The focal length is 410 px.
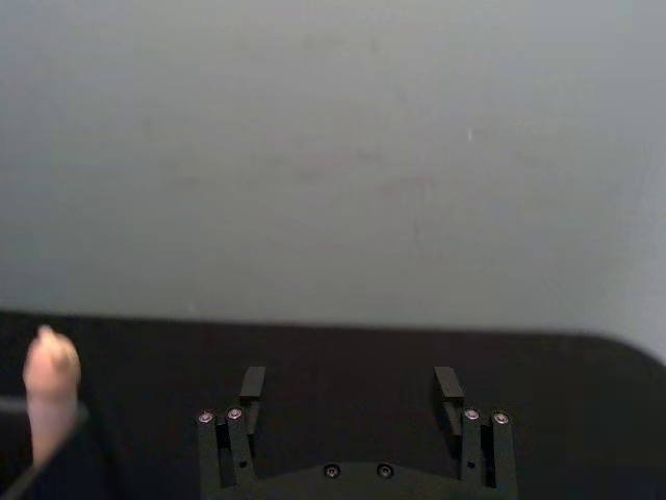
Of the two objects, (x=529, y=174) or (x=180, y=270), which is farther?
(x=180, y=270)

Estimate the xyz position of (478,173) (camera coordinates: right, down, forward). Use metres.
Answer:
(0.139, -0.073, 0.387)

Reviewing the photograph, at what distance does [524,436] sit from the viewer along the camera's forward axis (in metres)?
0.336

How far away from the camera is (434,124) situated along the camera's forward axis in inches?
14.72

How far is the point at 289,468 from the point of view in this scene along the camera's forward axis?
1.008 feet

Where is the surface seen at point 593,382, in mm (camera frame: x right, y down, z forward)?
(249, 126, 385)

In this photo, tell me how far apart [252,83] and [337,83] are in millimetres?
79

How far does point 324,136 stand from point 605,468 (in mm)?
361

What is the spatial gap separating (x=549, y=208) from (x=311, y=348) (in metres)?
0.270

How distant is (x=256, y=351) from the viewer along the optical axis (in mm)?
413

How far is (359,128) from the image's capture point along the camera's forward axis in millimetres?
381

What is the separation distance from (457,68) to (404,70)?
0.150 feet

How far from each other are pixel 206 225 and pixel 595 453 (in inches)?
16.04

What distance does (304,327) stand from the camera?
17.46 inches

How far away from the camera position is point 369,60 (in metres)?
0.359

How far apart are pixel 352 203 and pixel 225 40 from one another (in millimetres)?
188

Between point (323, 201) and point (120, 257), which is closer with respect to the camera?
point (323, 201)

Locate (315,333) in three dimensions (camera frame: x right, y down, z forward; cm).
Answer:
(-1.6, 8.8, 43.3)

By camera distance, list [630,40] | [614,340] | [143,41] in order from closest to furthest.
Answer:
[630,40], [143,41], [614,340]

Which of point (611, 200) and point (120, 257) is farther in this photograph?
point (120, 257)

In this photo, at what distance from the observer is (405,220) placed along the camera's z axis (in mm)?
410

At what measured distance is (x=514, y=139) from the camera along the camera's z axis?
37.2 cm

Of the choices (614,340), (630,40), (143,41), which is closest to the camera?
(630,40)
